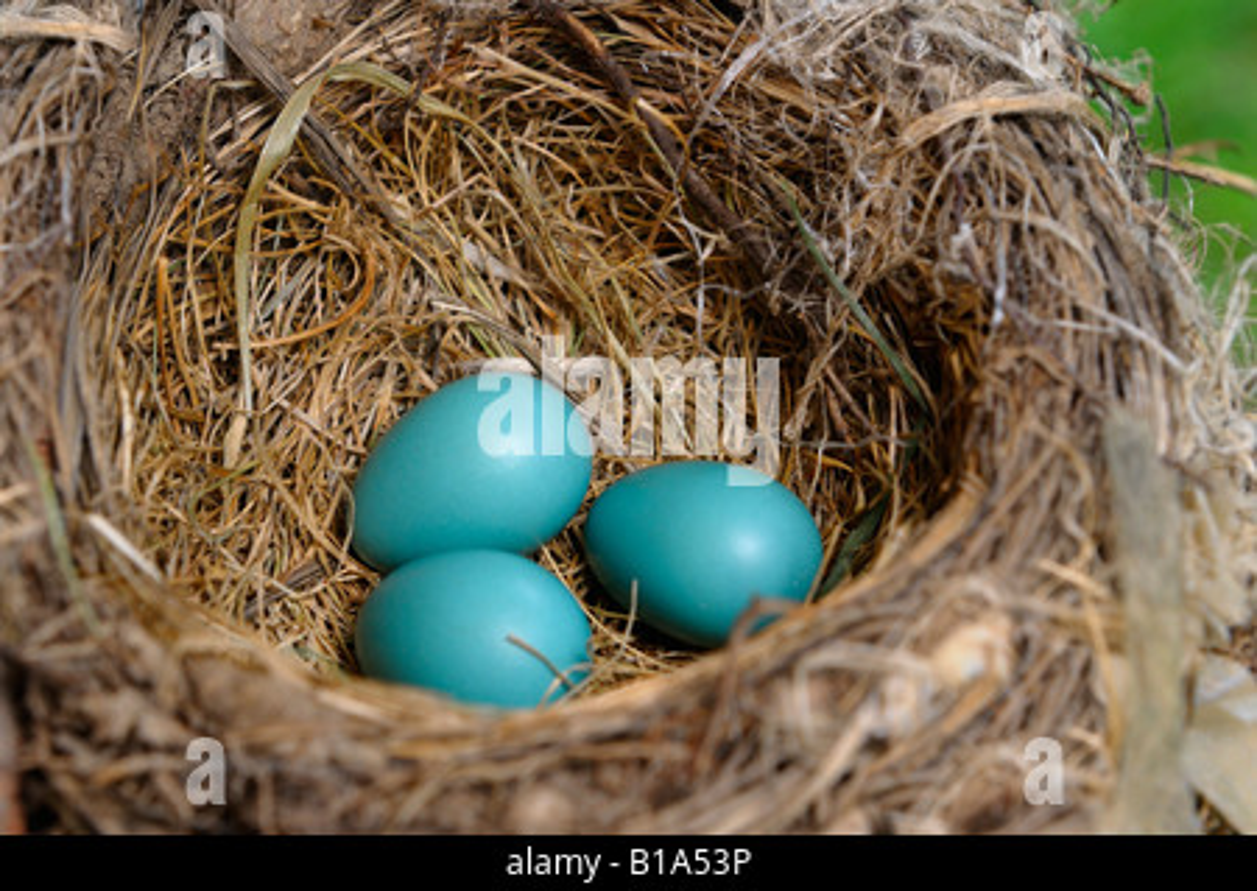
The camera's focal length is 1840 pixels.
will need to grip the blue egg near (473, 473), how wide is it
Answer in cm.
About 1.9 centimeters.
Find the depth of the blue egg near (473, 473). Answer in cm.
It's about 19.5 centimeters away.
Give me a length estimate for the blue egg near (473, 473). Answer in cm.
Around 2.7 centimeters long.
